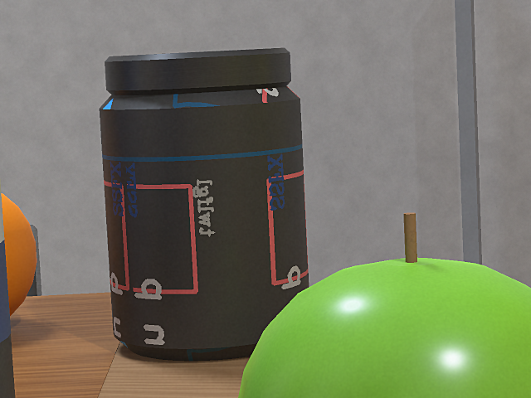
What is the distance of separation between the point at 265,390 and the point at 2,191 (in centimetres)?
362.6

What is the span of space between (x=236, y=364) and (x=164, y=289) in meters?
0.039

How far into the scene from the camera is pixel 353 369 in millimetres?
260

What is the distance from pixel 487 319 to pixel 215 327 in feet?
0.842

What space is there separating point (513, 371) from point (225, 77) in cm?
26.7

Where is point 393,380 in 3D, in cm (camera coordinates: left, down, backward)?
(-2.4, 3.4, -25.7)

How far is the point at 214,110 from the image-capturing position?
50.5cm

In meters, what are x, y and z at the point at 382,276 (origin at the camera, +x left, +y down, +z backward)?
(-0.024, 0.016, -0.279)

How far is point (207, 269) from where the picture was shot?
511mm

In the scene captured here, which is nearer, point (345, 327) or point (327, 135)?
point (345, 327)

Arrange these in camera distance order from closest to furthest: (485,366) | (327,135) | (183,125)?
1. (485,366)
2. (183,125)
3. (327,135)

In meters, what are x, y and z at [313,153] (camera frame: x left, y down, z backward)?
(-0.140, -0.132, -4.036)

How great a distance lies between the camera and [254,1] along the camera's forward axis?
3950 mm

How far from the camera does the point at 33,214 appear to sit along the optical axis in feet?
12.637

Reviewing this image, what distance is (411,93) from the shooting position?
4.093 m

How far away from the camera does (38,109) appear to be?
12.559ft

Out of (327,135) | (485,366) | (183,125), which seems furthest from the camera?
(327,135)

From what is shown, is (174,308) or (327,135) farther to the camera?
(327,135)

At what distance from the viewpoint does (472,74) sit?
2969mm

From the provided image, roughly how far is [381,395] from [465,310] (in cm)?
2.5

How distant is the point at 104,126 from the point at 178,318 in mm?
80

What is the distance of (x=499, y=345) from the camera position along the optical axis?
10.30 inches

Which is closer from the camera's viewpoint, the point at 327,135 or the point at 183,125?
the point at 183,125
